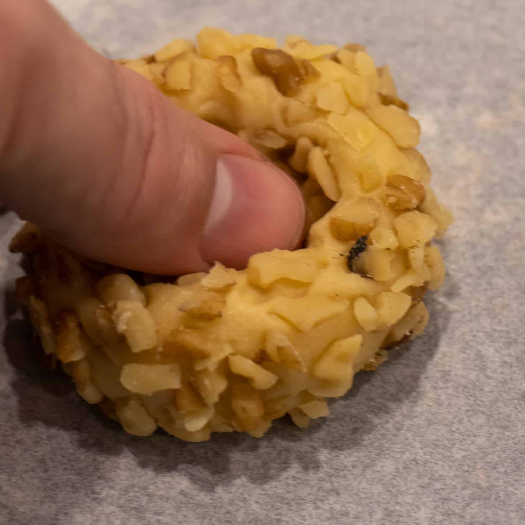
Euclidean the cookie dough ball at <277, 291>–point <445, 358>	38 mm
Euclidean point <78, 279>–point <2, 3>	56 mm
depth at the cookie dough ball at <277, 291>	166 mm
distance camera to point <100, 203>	151 mm
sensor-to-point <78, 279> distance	173 mm
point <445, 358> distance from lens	187 mm
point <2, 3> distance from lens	129 mm
